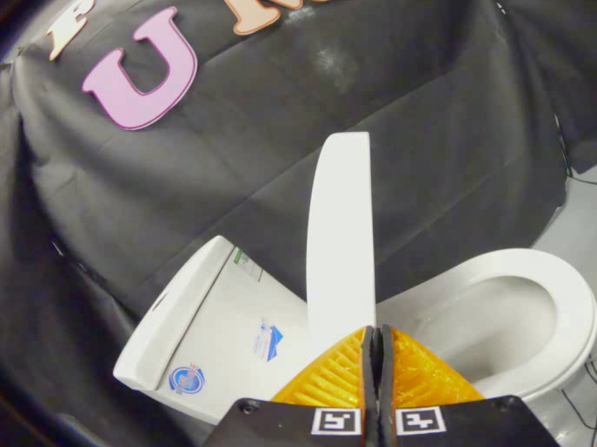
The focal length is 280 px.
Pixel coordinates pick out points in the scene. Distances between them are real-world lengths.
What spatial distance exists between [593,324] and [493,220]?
0.612 meters

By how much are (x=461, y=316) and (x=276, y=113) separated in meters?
0.616

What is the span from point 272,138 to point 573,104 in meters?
1.162

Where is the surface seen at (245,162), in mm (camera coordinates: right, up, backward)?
(-130, 159, -649)

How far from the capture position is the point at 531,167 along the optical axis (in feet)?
2.212

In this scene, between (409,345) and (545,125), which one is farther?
(545,125)

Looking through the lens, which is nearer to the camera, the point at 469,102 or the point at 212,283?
the point at 212,283

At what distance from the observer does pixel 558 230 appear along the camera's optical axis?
2.253 feet

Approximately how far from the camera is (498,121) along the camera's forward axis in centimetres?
64.5

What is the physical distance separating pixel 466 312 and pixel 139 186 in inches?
30.62

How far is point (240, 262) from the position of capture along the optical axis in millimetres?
488

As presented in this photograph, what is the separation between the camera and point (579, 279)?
0.768 feet

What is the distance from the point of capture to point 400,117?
25.15 inches

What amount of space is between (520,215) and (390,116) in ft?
1.851

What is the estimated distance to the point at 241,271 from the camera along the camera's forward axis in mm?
472

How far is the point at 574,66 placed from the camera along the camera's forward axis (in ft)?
1.693

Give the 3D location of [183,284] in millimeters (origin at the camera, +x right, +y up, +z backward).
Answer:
(-164, -93, -366)

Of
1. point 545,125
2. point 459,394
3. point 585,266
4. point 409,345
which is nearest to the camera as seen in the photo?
point 459,394

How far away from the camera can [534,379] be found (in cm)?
18.9

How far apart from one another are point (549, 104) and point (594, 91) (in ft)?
0.983

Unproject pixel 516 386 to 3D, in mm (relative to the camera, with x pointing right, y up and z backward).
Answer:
(226, -223, -200)

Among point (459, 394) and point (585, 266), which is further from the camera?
point (585, 266)

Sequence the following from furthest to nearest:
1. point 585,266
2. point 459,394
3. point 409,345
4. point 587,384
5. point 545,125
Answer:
point 545,125, point 585,266, point 587,384, point 409,345, point 459,394
